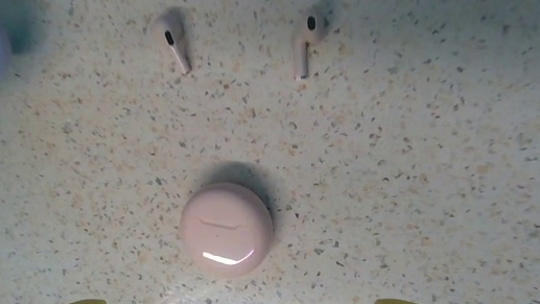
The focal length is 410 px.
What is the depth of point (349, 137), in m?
0.198
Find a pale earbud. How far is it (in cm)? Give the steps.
Location: (167, 28)
Endpoints: (160, 45), (184, 40)
Apparent span = sqrt((184 - 160)^2 + (45 - 40)^2) = 25 px
Physical span: about 1.4 cm
Depth = focal length * physical span / apparent span = 410 * 1.4 / 25 = 23.0 cm
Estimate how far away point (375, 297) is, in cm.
20.1
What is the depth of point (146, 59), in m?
0.233
